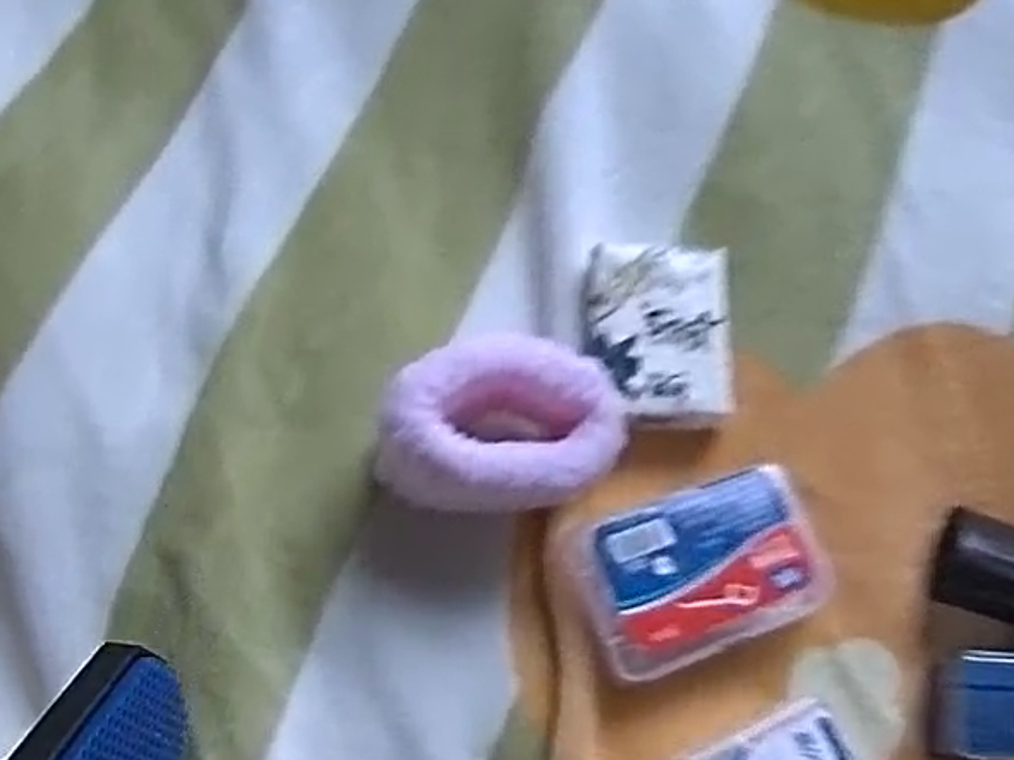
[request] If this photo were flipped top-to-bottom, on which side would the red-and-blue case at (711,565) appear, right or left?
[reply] right
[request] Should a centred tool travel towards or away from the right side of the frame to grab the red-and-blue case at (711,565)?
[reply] towards
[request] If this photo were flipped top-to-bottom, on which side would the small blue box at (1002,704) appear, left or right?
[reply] right
